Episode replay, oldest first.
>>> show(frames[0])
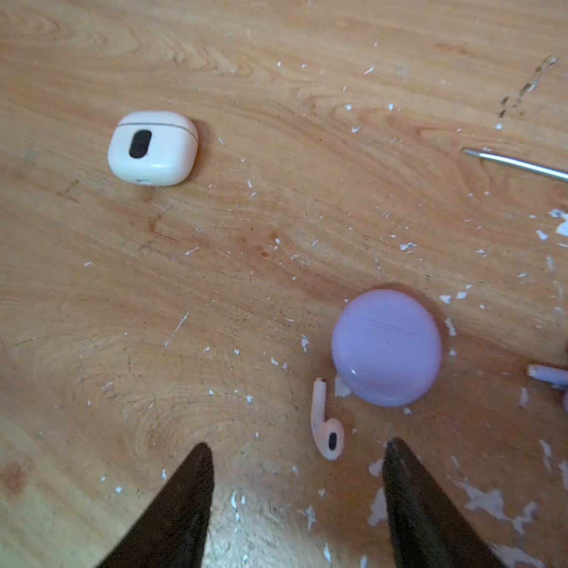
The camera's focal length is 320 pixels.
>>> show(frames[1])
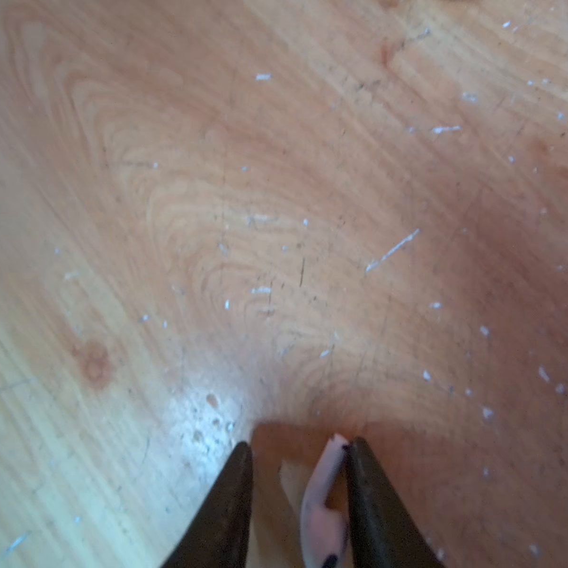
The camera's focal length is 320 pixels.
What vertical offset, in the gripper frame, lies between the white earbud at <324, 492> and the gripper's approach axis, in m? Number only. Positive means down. 0.011
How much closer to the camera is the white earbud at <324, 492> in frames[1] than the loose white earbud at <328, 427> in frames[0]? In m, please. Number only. 0.047
